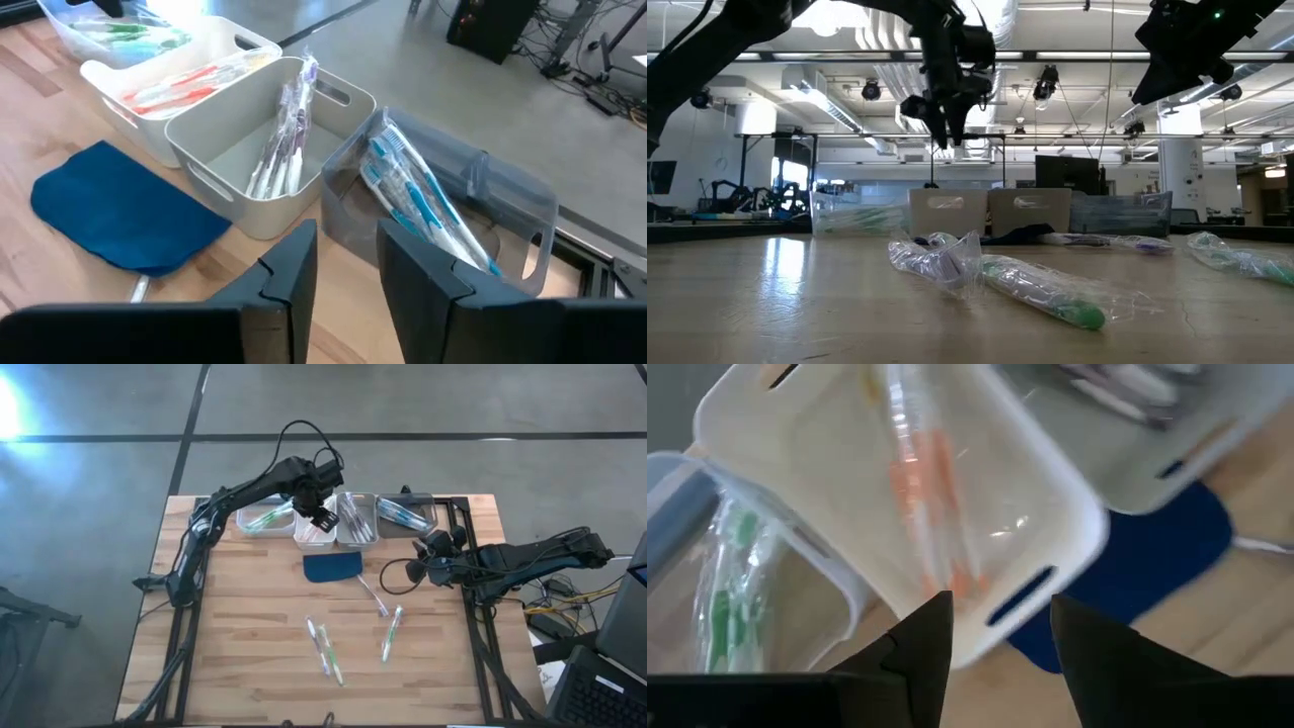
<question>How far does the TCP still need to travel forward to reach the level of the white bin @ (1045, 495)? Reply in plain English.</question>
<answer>Still 0.150 metres.</answer>
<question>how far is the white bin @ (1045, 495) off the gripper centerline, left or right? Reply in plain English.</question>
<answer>0.044 metres right to line up with the white bin @ (1045, 495).</answer>
